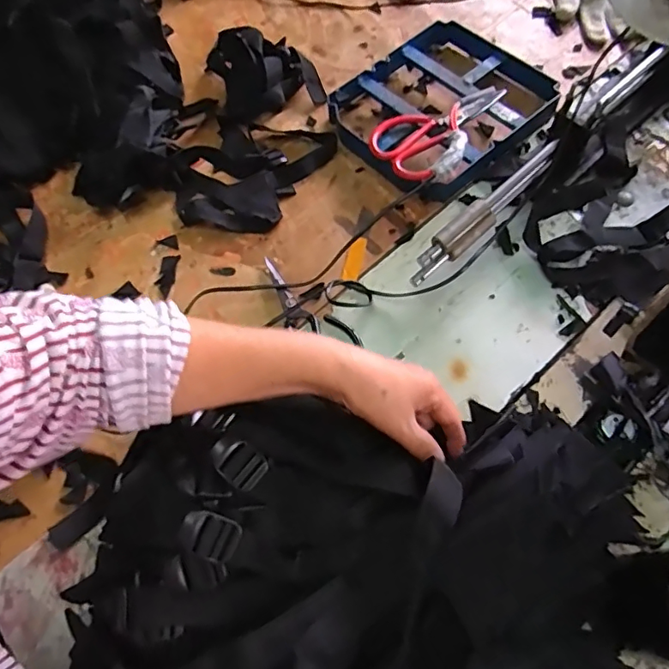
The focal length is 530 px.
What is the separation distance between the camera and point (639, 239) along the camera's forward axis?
625 mm

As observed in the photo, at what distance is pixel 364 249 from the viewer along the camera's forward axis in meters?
0.653

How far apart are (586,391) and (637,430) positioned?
0.059 metres

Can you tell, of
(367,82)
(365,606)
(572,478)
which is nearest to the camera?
(365,606)

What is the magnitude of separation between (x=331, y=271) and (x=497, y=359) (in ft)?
0.702

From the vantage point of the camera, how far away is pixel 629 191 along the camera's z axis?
668 mm

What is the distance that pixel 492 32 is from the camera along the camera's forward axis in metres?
0.816

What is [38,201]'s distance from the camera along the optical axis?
0.731 metres

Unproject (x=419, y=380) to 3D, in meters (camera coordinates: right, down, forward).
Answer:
(0.066, 0.035, 0.410)

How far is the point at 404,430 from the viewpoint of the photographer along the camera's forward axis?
1.348 ft

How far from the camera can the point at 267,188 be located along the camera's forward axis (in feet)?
2.310

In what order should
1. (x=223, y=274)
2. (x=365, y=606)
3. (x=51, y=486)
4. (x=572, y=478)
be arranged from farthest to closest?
(x=223, y=274)
(x=51, y=486)
(x=572, y=478)
(x=365, y=606)

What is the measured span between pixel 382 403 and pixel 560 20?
2.408 ft

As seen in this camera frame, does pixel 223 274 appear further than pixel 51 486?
Yes

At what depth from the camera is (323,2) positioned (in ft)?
2.963

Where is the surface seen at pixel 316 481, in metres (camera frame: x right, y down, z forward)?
(-0.013, 0.110, 0.397)

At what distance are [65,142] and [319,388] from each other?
58.6 cm

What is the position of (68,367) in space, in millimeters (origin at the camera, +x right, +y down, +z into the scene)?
(-157, 19, 314)

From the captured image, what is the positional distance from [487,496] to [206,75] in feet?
2.485

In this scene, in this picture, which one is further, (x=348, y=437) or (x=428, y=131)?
(x=428, y=131)

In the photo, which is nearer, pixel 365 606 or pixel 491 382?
pixel 365 606

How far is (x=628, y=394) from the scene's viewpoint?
0.544 metres

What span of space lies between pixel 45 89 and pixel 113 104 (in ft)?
0.323
